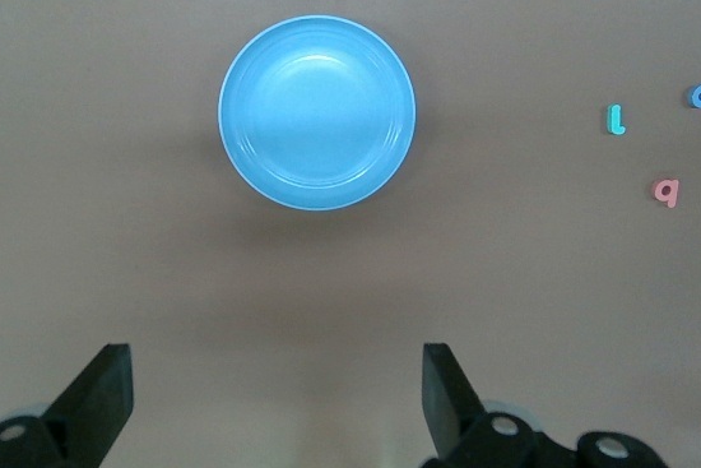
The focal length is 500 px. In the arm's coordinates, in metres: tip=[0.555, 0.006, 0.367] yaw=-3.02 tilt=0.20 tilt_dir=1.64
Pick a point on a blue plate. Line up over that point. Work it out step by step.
Blue plate: pixel (315, 105)
Spot straight below the gripper: (302, 126)
Error right in the image ≈ 0.014 m
Error up in the image ≈ 0.021 m
Image right, in the arm's axes = (cos(yaw), sin(yaw)) = (cos(-3.02), sin(-3.02)) = (-0.993, -0.121)
Image up, in the arm's axes = (-sin(yaw), cos(yaw)) = (0.121, -0.993)
Move = error right × image right + error up × image up = 0.014 × (-0.993, -0.121) + 0.021 × (0.121, -0.993) = (-0.011, -0.023) m
New position = tip + move = (0.555, 0.006) + (-0.011, -0.023) = (0.544, -0.017) m
Length of the move = √((-0.011)² + (-0.023)²) = 0.025 m
Lined up already (within 0.02 m)? 0.025 ≥ 0.02, so no
